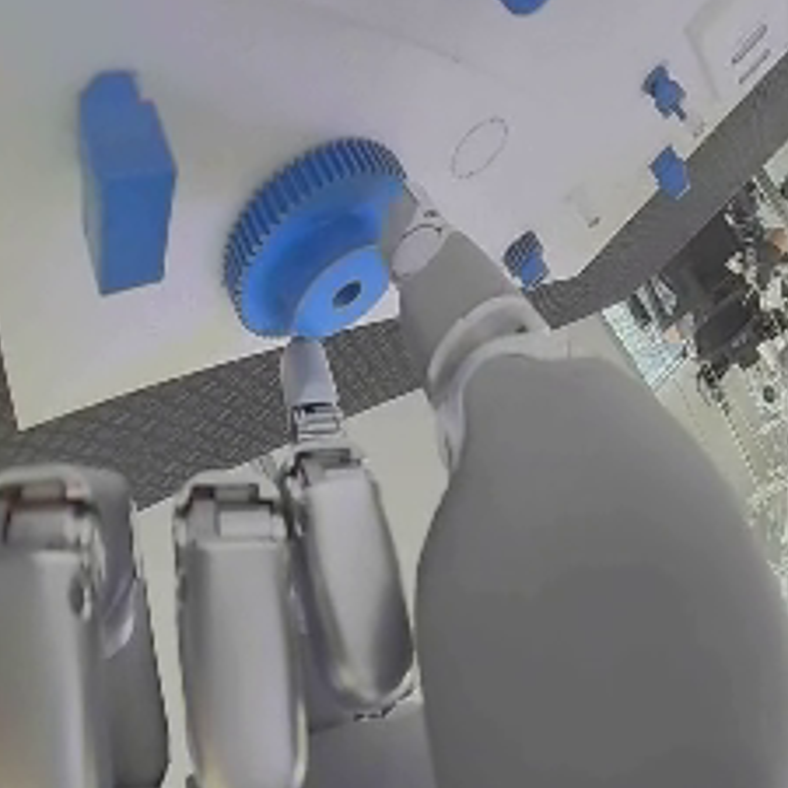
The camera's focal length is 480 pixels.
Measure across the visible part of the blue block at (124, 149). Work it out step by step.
Physical span ≈ 3.1 cm
Edge pixels: (118, 70), (137, 286)
Apparent span = √((137 - 118)² + (286 - 70)²) = 217 px
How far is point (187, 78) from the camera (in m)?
0.073
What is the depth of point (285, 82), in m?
0.087
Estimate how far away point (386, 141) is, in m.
0.123
